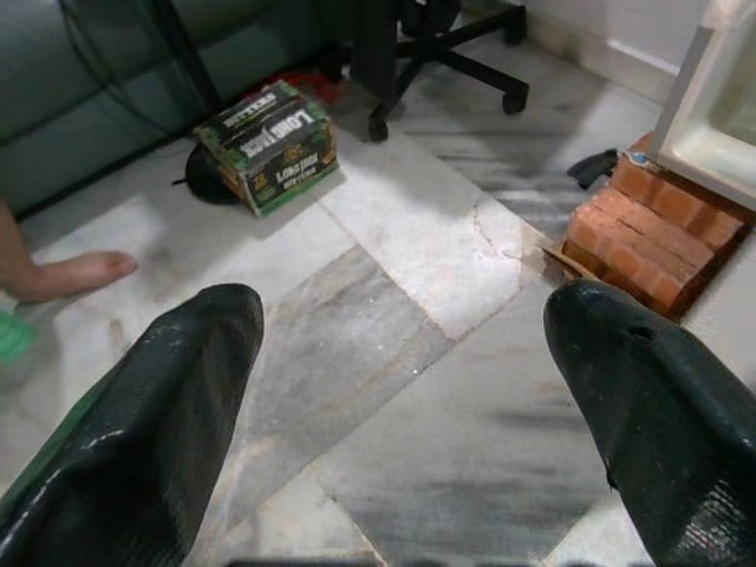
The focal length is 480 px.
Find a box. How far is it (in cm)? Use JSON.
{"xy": [272, 145], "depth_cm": 98.0}
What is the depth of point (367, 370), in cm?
84.7
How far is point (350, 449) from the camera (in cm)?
77.6
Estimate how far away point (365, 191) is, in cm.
108.2
